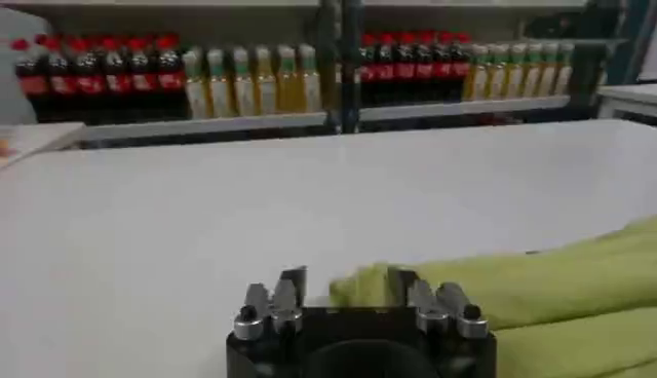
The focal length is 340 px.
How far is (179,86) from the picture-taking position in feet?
3.35

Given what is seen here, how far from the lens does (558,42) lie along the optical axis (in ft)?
4.24

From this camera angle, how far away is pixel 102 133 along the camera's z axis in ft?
3.31

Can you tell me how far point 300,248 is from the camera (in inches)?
12.58

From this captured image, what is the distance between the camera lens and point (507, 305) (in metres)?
0.23

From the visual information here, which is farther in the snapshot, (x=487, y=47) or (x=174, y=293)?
(x=487, y=47)

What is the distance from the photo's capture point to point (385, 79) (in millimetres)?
1165

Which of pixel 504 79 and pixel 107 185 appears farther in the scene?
pixel 504 79

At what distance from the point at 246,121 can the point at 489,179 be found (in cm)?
80.9

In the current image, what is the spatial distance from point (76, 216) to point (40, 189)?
0.12 metres

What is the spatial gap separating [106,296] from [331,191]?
258 mm

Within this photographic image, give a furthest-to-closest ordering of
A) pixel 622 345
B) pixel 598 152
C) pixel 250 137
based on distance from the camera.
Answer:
pixel 250 137
pixel 598 152
pixel 622 345

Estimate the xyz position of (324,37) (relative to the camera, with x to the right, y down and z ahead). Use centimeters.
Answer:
(-1.4, -48.4, 105.0)

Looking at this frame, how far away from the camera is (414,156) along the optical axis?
0.55 meters

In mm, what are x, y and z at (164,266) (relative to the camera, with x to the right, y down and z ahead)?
(-144, 64, 294)

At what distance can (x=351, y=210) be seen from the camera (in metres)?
0.39

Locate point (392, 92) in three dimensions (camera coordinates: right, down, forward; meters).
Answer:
(0.223, -0.356, 1.199)

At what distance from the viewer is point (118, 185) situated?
0.45 m

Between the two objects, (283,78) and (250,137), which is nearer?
(283,78)

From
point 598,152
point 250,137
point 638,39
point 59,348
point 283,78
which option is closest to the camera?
point 59,348

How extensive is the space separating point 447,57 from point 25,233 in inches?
48.09

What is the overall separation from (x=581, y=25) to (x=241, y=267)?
1.57m

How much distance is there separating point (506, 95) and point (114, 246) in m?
1.37
